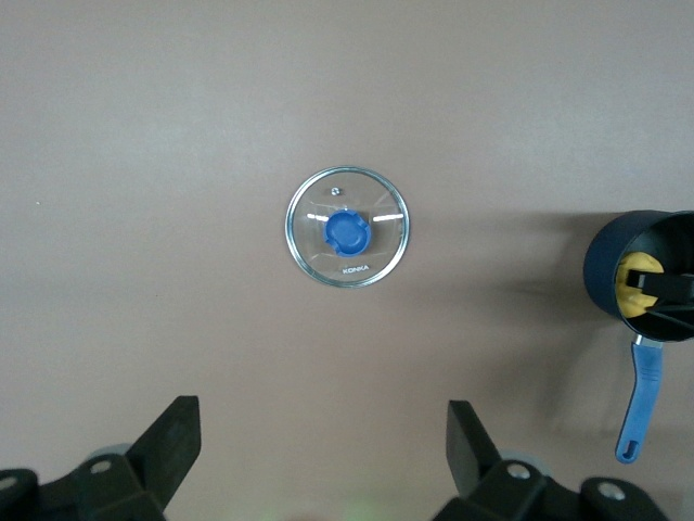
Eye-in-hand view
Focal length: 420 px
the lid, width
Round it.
17 centimeters

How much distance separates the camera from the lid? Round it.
54 centimeters

